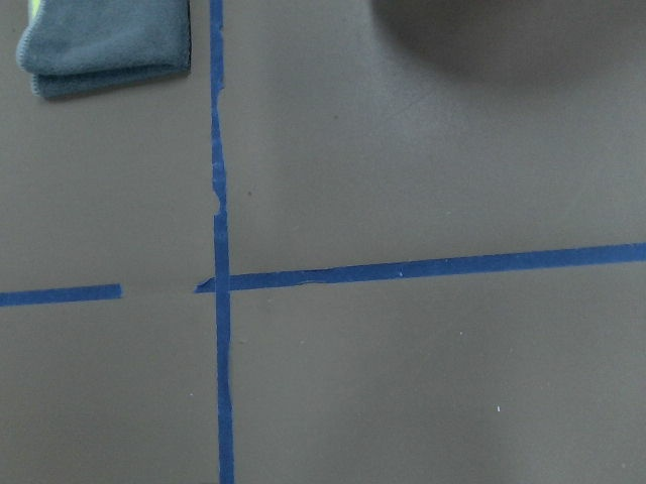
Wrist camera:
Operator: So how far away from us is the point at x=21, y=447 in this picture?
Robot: Looks like 31.5 centimeters.
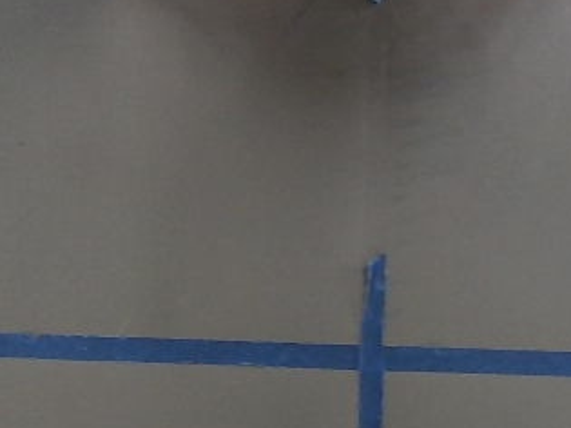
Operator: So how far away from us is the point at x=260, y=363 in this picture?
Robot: Looks like 33.1 centimeters.
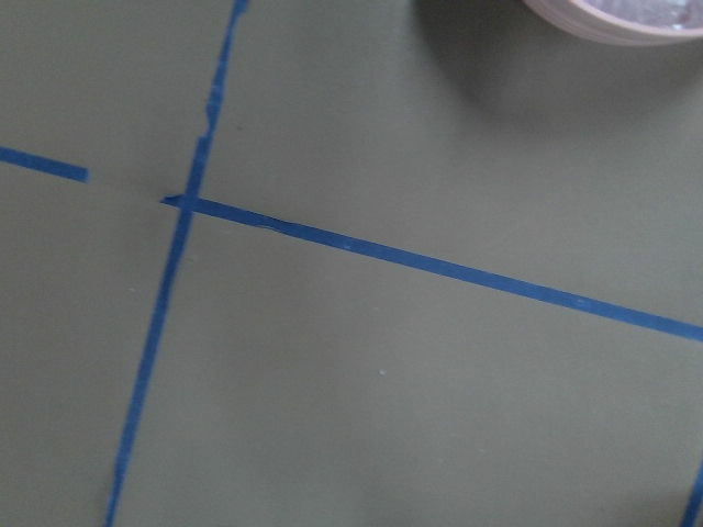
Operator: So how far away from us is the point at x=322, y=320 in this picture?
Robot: Looks like 35.2 centimeters.
